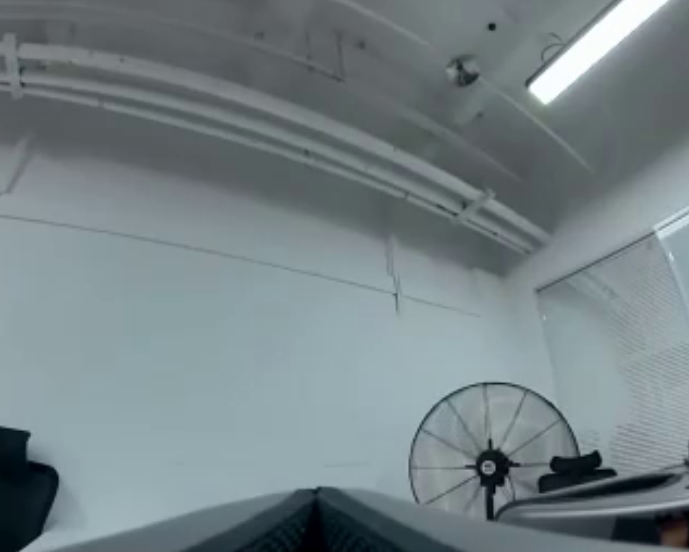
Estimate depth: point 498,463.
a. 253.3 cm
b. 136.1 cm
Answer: b.
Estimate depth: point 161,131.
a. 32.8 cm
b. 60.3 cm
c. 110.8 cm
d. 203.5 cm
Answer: d.
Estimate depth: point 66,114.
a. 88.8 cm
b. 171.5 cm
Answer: b.
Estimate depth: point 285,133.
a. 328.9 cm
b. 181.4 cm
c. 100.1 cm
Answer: b.
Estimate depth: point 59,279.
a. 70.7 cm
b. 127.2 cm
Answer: b.
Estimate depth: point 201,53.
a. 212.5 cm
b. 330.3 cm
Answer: a.
